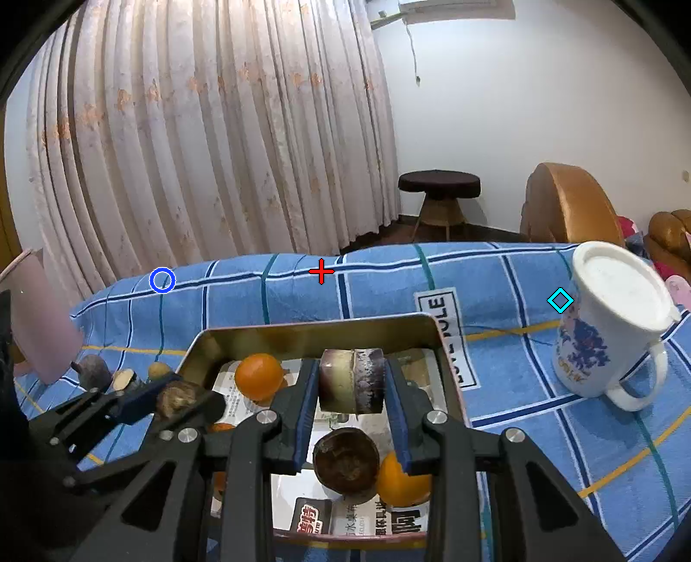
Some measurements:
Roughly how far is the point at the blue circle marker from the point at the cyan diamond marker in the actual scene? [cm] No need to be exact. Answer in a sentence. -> Going straight from the point at the blue circle marker to the point at the cyan diamond marker covers 46 centimetres.
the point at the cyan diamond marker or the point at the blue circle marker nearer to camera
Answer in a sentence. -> Of the point at the cyan diamond marker and the point at the blue circle marker, the lower depth value goes to the point at the cyan diamond marker.
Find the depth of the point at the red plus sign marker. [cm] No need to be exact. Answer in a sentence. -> The z-distance from the camera to the point at the red plus sign marker is 24 centimetres.
